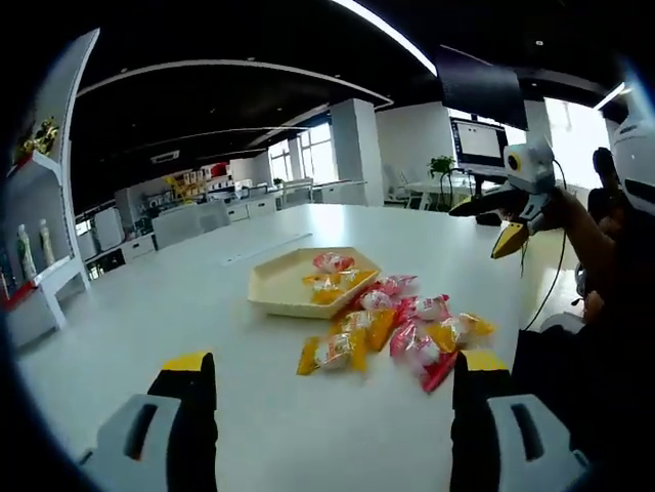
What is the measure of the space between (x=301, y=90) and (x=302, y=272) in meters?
4.189

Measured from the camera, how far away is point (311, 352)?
0.213 metres

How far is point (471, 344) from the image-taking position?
0.181 m

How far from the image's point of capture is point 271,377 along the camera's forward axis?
18.3 cm

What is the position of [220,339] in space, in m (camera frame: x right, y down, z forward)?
(-0.151, 0.120, 0.240)

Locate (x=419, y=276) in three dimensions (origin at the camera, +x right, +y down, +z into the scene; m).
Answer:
(0.144, 0.045, 0.344)

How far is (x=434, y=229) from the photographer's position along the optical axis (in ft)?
1.910

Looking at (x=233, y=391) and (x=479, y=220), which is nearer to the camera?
(x=233, y=391)

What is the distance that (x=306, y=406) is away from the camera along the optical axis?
151 mm

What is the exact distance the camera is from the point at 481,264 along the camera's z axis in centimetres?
33.8

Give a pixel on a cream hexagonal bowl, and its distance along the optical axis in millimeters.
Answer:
(287,289), 345 millimeters

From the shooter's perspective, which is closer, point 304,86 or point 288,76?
point 288,76

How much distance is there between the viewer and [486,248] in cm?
40.2

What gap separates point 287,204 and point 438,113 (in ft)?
12.449

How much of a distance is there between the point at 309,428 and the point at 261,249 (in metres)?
0.511

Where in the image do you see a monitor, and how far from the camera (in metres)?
(481, 158), 0.742 metres

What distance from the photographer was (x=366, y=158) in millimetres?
3940

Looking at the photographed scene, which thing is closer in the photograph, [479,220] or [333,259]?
[333,259]

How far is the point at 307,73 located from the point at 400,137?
2.685m
